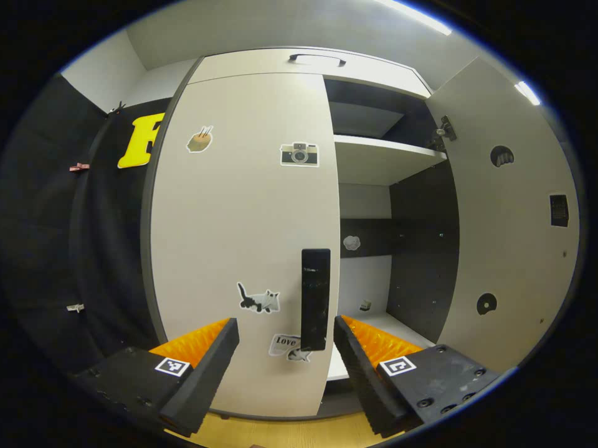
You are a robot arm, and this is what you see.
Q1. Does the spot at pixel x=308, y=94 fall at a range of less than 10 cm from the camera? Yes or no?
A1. no

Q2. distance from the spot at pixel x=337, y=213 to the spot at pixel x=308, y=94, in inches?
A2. roughly 8.2 in

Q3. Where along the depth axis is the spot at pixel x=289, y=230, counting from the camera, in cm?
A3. roughly 22.3 cm

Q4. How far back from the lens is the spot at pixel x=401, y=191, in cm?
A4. roughly 46.5 cm

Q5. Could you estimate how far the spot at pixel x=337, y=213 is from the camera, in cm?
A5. roughly 22.8 cm

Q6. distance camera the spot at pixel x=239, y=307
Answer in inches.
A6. roughly 8.4 in

